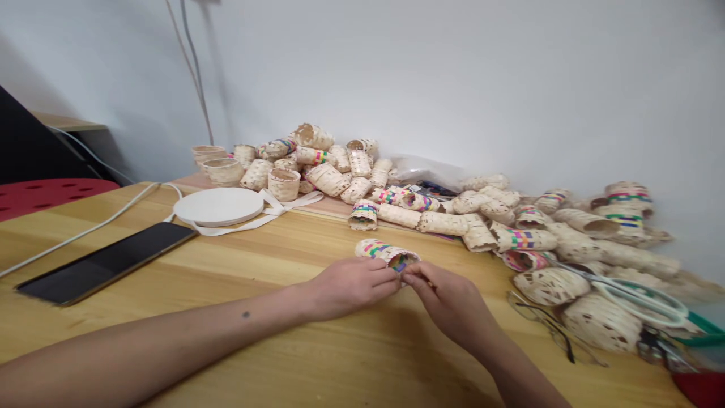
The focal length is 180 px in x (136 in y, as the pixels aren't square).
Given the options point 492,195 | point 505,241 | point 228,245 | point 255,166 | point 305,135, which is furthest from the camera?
point 305,135

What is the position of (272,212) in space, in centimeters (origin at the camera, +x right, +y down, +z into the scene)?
(-21.3, 2.3, 43.5)

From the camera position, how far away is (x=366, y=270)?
0.694 ft

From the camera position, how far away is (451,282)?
7.81 inches

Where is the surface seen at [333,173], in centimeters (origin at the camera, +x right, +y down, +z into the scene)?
(-7.4, -11.3, 48.8)

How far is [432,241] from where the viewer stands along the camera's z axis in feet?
1.449

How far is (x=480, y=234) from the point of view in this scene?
1.357 ft

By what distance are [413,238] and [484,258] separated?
17.6cm

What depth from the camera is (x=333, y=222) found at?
43.8 cm

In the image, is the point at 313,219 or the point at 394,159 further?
the point at 394,159

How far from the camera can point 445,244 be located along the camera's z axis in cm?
44.1

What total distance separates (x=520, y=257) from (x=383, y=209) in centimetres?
36.7

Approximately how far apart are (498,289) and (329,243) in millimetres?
354

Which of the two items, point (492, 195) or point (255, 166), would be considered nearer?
point (255, 166)

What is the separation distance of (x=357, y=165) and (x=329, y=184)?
0.138m

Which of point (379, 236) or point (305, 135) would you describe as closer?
point (379, 236)

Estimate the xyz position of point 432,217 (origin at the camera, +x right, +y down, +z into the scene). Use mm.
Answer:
(174, 41, 432)

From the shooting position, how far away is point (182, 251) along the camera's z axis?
12.19 inches

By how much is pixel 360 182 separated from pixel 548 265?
0.505m

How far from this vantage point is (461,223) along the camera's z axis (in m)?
0.432

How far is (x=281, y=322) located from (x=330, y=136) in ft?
1.946

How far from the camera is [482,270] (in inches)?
15.26

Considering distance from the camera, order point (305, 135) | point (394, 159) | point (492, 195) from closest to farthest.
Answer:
1. point (492, 195)
2. point (305, 135)
3. point (394, 159)
